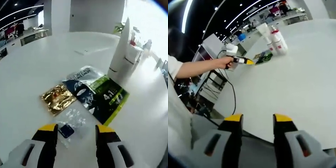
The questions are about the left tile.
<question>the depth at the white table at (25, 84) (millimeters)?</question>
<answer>Estimated at 169 millimeters.</answer>
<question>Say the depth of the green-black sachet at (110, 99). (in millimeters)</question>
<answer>167 millimeters.</answer>
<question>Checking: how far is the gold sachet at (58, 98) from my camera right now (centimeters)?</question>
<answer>Estimated at 15.3 centimeters.</answer>
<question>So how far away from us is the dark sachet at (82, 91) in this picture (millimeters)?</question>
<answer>It's roughly 173 millimeters from the lens.</answer>
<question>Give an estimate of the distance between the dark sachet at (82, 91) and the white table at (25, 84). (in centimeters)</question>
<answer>roughly 17.2 centimeters</answer>
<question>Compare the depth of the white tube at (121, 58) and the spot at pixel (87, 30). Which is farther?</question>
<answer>It would be the spot at pixel (87, 30).</answer>
